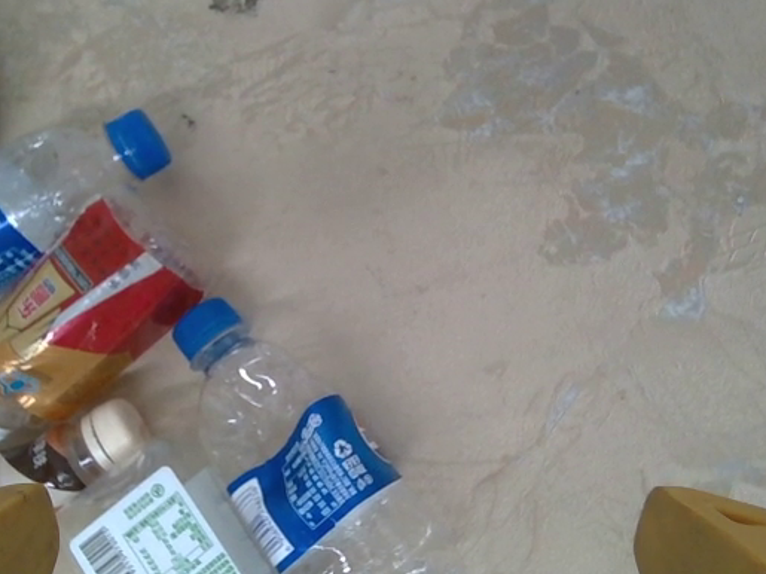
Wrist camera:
(1) Reading the image from its left edge, does the blue cap at pixel (134, 136) come later than the blue-capped bottle at pixel (326, 507)?
A: yes
B: no
Solution: B
(2) In the image, which direction should the blue cap at pixel (134, 136) be nudged to increase its distance from the blue-capped bottle at pixel (326, 507), right or left?
A: right
B: left
Solution: B
